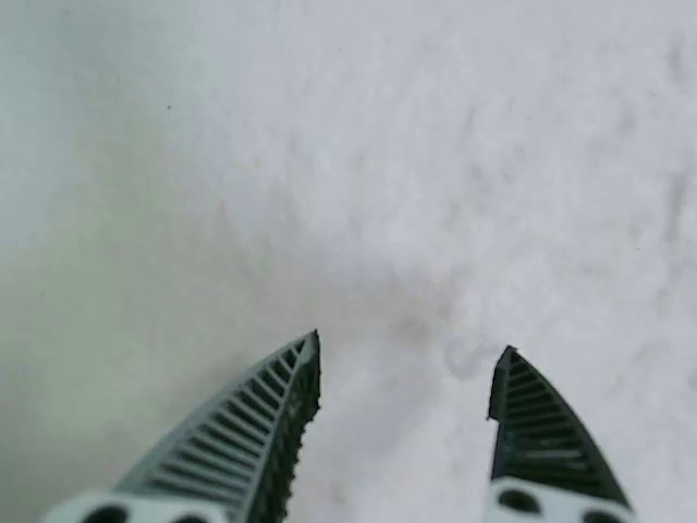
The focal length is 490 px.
At what distance from the camera does the surface at [658, 119] appear? No need to be exact. Don't use digits.

thirteen centimetres

At what distance from the camera does the surface at [144, 485] appear? No need to be exact. Don't use digits.

eight centimetres

At what distance from the camera does the surface at [146, 314] appear? No need to be exact. Don't use digits.

fifteen centimetres

